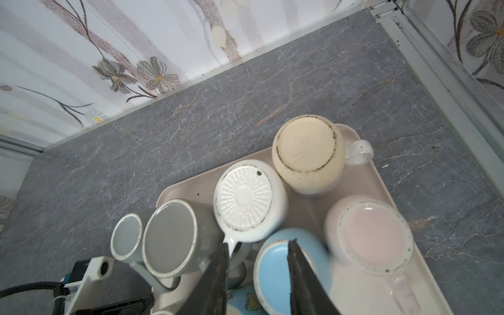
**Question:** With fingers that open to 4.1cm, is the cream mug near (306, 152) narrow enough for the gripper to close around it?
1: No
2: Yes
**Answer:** 1

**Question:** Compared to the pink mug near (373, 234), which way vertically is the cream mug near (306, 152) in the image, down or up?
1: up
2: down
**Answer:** 1

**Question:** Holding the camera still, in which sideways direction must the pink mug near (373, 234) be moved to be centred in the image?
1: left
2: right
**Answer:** 1

